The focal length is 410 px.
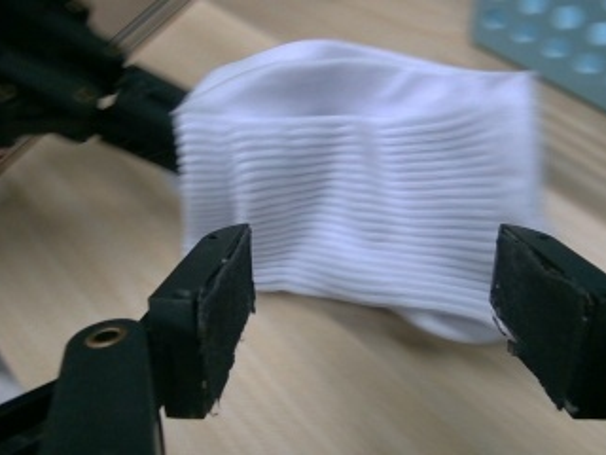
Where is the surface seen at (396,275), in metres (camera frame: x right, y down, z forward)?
(0.036, 0.019, 0.156)

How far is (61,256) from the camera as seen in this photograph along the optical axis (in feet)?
0.701

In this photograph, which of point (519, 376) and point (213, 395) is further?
point (519, 376)

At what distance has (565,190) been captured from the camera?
166mm

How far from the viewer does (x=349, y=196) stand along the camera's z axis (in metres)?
0.170

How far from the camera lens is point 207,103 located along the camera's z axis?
17.1cm

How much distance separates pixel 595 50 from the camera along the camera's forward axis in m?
0.147

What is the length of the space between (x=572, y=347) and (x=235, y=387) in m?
0.132

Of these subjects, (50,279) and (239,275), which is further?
(50,279)

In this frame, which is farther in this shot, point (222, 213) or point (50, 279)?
point (50, 279)

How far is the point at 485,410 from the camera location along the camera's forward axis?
0.471ft

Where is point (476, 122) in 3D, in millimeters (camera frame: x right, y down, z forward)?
(67, -41, 154)

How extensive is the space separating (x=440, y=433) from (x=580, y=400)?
0.089 meters

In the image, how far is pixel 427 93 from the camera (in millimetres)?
169

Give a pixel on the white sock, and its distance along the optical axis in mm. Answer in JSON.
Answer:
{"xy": [355, 190], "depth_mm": 170}

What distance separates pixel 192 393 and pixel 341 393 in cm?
9.8

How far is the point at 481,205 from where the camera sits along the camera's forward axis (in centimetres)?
15.1

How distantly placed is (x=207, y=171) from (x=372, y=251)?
0.074 meters
